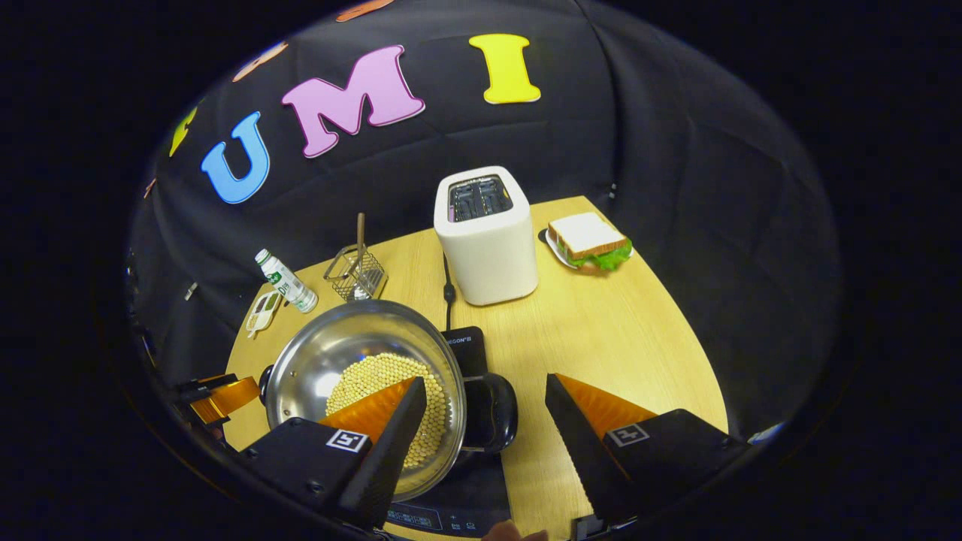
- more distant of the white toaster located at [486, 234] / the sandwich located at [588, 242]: sandwich
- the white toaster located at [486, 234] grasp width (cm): 11
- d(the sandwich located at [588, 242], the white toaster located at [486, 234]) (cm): 19
